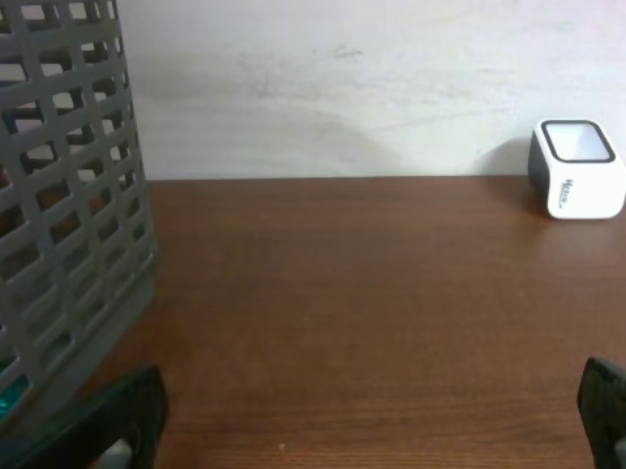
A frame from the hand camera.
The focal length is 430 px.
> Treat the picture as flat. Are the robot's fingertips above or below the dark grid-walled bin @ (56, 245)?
below
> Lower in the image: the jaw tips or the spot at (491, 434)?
the spot at (491, 434)
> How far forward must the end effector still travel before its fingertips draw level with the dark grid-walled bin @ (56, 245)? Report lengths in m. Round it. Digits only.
0.14
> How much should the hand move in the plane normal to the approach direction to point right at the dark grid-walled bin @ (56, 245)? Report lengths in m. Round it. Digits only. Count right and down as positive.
[-0.18, 0.04]
